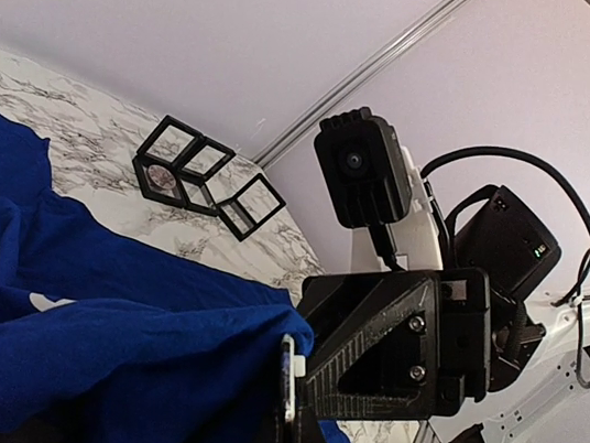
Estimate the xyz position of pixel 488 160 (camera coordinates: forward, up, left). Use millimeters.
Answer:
(716, 132, -414)

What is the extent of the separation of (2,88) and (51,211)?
0.199m

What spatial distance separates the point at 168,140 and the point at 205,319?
1.791 feet

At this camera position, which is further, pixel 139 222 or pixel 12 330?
pixel 139 222

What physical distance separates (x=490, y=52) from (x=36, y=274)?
36.85 inches

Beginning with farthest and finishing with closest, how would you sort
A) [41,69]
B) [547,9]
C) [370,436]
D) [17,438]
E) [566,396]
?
[547,9], [370,436], [41,69], [566,396], [17,438]

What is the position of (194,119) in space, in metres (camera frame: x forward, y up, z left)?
(0.712, 0.206, 0.202)

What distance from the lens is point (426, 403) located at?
5.42 inches

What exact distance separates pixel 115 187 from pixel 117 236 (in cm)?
8.2

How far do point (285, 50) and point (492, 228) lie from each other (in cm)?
60.9

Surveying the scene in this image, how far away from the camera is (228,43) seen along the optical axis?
60.5 cm

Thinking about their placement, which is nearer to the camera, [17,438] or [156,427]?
[156,427]

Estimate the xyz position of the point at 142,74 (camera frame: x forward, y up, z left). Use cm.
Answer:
(55.8, 24.9, 25.6)

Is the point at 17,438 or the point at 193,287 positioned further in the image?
the point at 193,287

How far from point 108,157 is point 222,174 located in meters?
0.283

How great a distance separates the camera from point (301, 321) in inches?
4.30

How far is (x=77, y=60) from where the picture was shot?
46.2 cm

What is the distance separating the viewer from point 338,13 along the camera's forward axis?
674 millimetres

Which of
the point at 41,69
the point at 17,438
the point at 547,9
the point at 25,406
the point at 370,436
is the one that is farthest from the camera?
the point at 547,9

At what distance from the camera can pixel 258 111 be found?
2.620 feet

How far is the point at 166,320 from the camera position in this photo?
100mm

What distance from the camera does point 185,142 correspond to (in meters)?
0.638

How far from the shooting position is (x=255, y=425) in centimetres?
9.4
